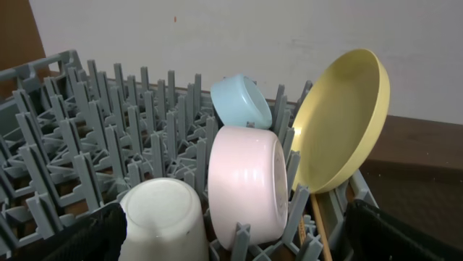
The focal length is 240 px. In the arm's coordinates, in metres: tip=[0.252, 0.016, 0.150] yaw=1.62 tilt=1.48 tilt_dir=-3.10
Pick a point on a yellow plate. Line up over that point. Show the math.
Yellow plate: pixel (340, 123)
Where the gripper would land: below the image
Error right in the image ≈ 0.139 m
Error up in the image ≈ 0.188 m
Image right, in the arm's axes = (cos(yaw), sin(yaw)) = (cos(1.62), sin(1.62)) = (-0.049, 0.999)
Image up, in the arm's axes = (-sin(yaw), cos(yaw)) = (-0.999, -0.049)
Move = error right · image right + error up · image up = 0.139 · (-0.049, 0.999) + 0.188 · (-0.999, -0.049) = (-0.195, 0.130) m
Goal = tip + move = (0.252, 0.016) + (-0.195, 0.130) = (0.057, 0.146) m
Distance to move = √((-0.195)² + 0.130²) = 0.234 m
Lined up before moving (within 0.02 m)? 0.234 ≥ 0.02, so no
